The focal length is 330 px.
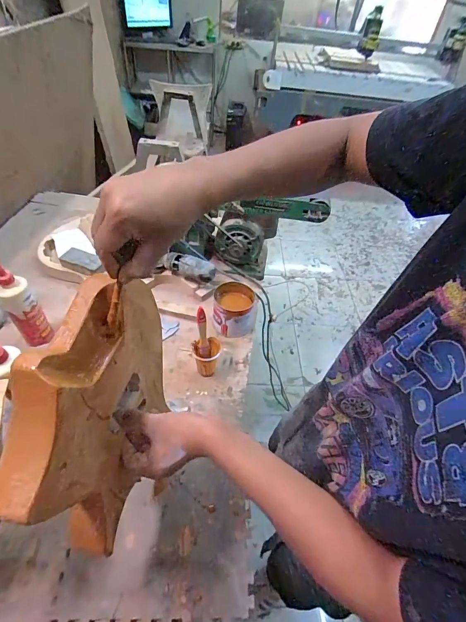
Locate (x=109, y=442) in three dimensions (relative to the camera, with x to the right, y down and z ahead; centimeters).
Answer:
(-14.7, 15.7, 39.4)

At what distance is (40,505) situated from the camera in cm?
27.7

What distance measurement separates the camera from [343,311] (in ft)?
6.293

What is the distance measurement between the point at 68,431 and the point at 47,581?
1.322ft

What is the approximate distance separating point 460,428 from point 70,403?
12.87 inches

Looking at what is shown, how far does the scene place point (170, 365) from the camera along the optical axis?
804 millimetres

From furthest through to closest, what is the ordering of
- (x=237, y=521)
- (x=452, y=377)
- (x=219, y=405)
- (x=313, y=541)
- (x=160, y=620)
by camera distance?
1. (x=219, y=405)
2. (x=237, y=521)
3. (x=160, y=620)
4. (x=313, y=541)
5. (x=452, y=377)

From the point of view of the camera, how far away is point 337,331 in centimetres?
180.6

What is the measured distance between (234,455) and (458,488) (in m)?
0.228

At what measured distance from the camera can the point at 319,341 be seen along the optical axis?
1.761 metres

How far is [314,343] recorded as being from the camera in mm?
1751

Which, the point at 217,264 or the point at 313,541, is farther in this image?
the point at 217,264

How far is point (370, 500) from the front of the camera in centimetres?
33.2

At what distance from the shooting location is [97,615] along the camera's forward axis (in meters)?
0.492

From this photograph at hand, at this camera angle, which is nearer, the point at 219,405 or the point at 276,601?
the point at 219,405

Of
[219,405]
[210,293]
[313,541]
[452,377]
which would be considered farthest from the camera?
[210,293]

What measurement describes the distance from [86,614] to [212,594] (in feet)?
0.619

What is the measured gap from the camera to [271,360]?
62.04 inches

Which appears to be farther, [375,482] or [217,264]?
[217,264]

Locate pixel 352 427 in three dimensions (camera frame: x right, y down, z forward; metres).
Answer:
(0.142, 0.138, 0.391)

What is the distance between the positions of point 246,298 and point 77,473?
1.972 ft

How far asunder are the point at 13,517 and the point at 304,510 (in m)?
0.275

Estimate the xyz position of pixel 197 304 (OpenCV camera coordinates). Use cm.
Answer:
(-10.0, -1.7, 92.4)
